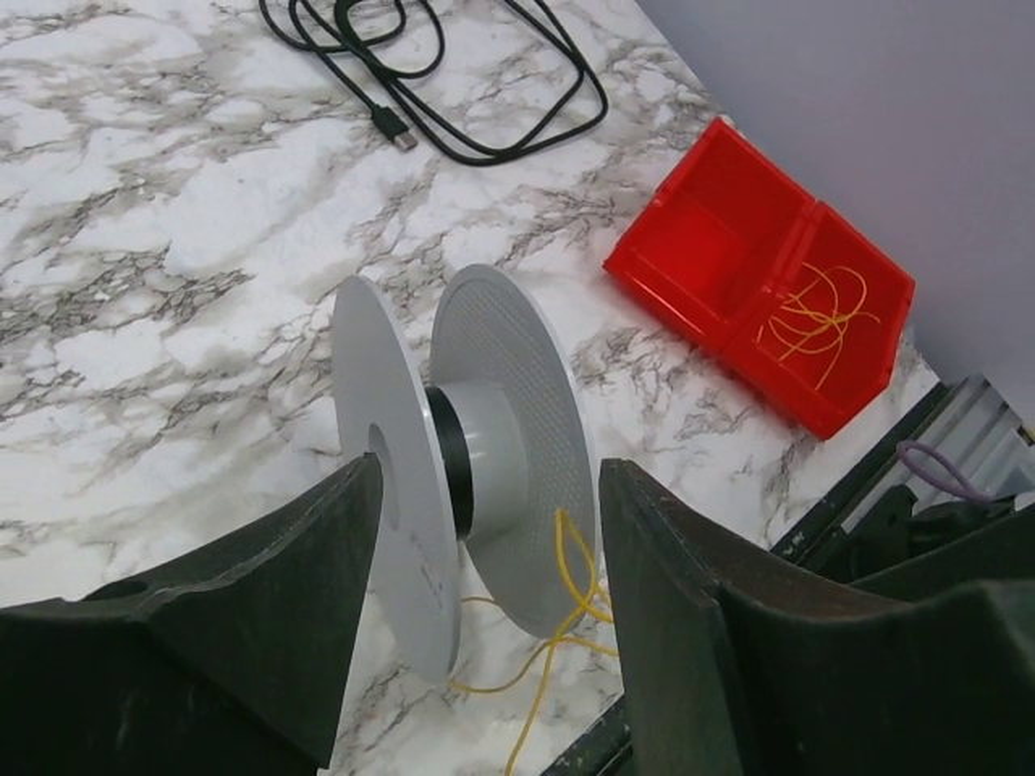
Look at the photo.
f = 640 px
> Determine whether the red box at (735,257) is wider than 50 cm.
No.
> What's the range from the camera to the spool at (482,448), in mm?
The distance between the lens and the spool at (482,448) is 267 mm.
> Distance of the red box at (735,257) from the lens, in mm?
The z-distance from the camera to the red box at (735,257) is 621 mm.
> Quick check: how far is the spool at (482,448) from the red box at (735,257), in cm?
A straight line from the spool at (482,448) to the red box at (735,257) would be 44.9 cm long.
